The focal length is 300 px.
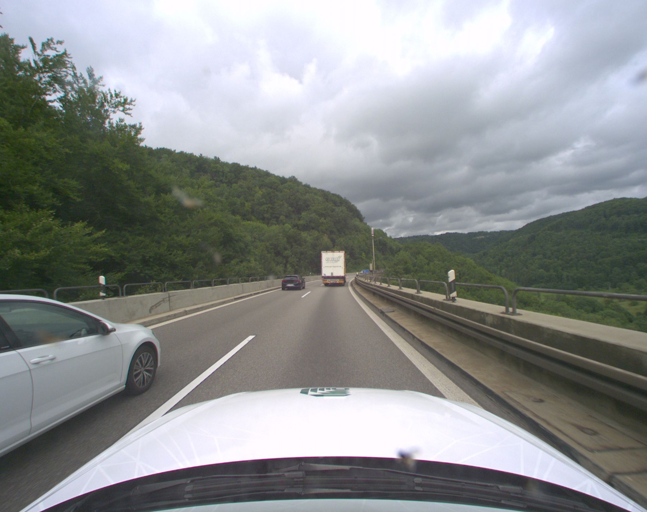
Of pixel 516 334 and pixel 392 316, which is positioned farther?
pixel 392 316

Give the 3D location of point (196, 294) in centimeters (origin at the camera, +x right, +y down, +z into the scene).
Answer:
(-598, 182, 1406)

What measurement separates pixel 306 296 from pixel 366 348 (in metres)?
13.6

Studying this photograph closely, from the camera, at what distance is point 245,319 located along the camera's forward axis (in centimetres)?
1007

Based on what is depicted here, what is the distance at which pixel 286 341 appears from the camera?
6655mm

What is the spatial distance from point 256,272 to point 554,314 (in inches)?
1087

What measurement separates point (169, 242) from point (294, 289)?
40.3 feet

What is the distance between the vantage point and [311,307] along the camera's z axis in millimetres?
13304

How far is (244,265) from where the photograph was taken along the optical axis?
95.0 ft

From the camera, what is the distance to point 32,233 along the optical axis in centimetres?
880

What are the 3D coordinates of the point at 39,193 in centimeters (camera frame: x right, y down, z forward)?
(-993, -214, 1057)

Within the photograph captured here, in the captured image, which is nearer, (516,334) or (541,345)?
(541,345)

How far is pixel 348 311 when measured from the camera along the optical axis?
11795mm

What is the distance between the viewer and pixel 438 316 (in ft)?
21.5

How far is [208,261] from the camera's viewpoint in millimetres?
20747

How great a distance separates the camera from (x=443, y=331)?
6654mm

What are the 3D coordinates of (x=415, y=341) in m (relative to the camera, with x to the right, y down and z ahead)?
(2.01, 1.85, 6.53)

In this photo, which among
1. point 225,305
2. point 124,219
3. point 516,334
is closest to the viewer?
point 516,334

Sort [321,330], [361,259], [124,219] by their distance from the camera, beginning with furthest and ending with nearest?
[361,259] > [124,219] > [321,330]

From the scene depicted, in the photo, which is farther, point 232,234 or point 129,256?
point 232,234

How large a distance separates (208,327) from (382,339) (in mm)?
4988

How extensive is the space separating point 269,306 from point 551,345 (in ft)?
38.2

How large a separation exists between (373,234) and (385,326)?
41.8 feet
